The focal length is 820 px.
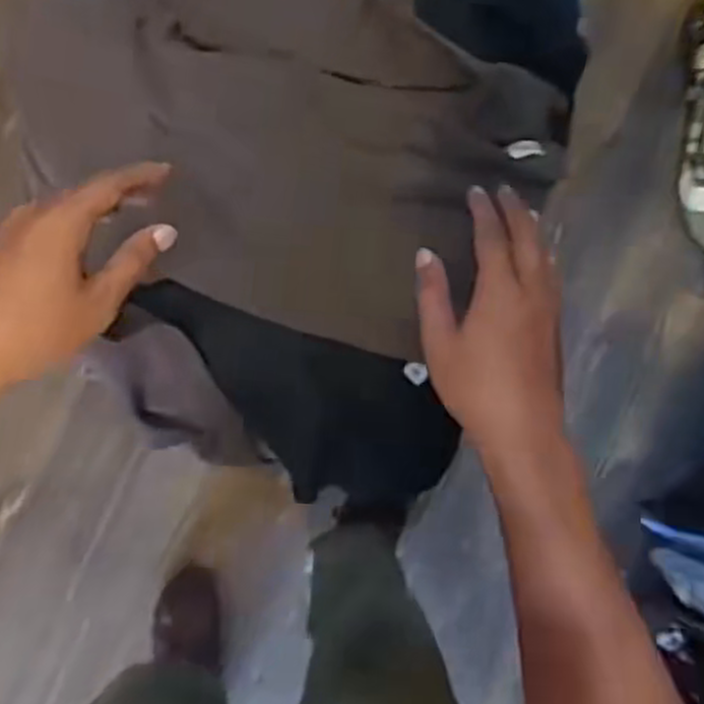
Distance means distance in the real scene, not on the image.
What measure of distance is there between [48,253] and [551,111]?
575 mm

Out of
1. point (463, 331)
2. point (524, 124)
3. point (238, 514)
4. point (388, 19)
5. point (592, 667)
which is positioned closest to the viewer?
point (592, 667)

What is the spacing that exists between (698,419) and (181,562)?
2.941 ft

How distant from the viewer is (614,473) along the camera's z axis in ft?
4.588

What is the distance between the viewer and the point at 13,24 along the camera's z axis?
1.349 m

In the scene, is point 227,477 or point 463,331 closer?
point 463,331

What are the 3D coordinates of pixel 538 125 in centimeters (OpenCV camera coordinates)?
(19.3, -23.4, 82.5)

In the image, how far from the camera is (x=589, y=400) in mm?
1415

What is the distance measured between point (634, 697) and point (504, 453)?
0.444ft

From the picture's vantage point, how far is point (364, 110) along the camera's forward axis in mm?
740

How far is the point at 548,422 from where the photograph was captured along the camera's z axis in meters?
0.446

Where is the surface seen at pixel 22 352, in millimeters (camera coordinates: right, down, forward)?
(-165, 0, 423)

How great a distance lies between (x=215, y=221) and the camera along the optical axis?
2.509 feet

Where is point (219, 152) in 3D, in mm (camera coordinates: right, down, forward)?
(-120, -183, 755)

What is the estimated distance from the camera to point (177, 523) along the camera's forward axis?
1357mm

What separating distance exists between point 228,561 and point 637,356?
0.774m

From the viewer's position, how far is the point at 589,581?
41.5cm

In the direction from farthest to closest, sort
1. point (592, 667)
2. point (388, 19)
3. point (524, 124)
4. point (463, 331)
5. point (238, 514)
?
point (238, 514), point (524, 124), point (388, 19), point (463, 331), point (592, 667)

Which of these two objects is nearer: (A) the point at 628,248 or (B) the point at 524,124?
(B) the point at 524,124

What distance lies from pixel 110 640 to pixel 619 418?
92.9 centimetres

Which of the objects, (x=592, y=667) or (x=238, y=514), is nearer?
(x=592, y=667)

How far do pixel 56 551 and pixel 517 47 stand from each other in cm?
106.5

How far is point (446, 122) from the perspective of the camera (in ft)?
2.501
